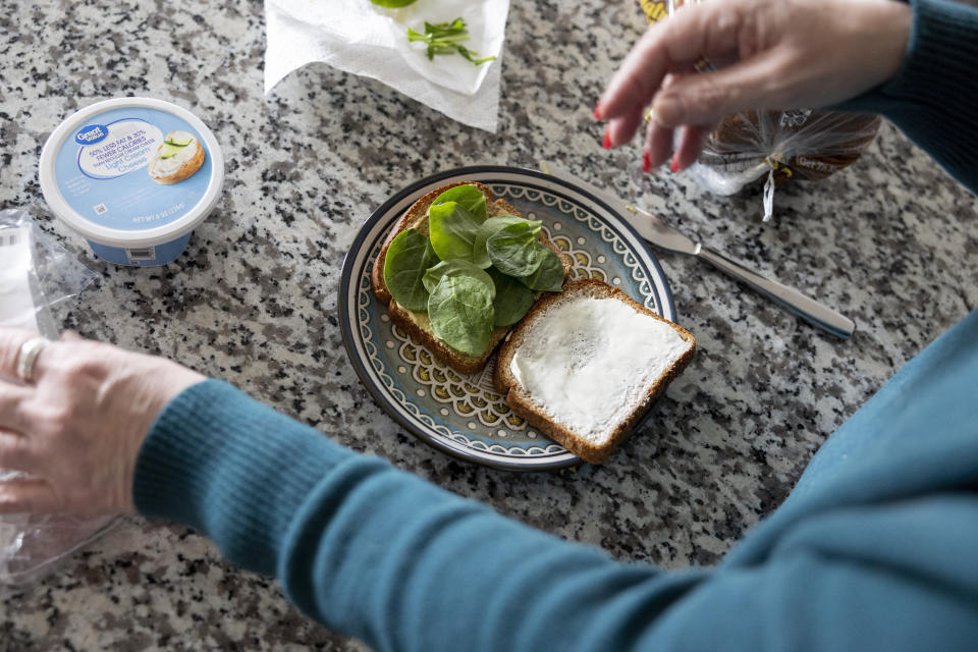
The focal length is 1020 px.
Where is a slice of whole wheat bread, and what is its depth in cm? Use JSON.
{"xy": [421, 318], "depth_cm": 62.3}
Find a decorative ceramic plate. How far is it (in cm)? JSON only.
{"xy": [474, 395], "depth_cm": 62.4}
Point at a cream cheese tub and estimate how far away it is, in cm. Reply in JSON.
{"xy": [131, 177], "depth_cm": 60.9}
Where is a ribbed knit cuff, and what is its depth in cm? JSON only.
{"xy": [230, 470], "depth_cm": 47.5}
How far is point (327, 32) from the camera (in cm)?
71.0
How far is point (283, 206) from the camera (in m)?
0.68
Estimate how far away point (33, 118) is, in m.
0.67
